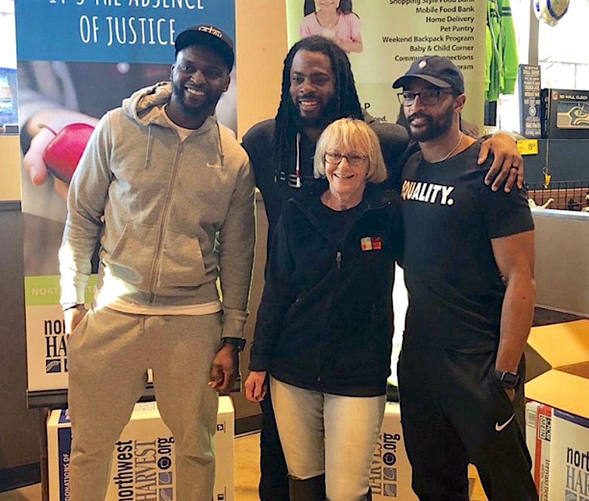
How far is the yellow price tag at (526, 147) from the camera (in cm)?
457.4
